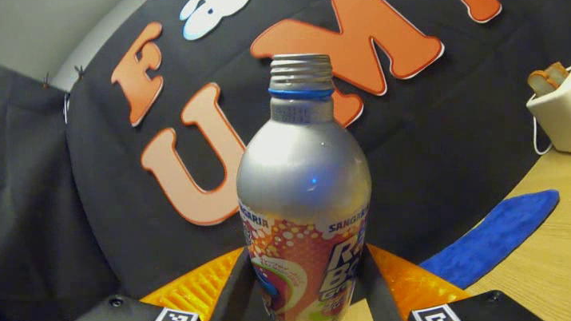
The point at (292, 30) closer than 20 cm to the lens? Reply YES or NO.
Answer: NO
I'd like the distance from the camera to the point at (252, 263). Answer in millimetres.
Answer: 125
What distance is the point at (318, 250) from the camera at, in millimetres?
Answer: 101
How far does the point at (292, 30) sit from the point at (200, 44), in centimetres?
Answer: 25.2
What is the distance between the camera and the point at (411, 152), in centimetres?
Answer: 45.9
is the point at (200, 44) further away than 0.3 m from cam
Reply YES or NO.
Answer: YES
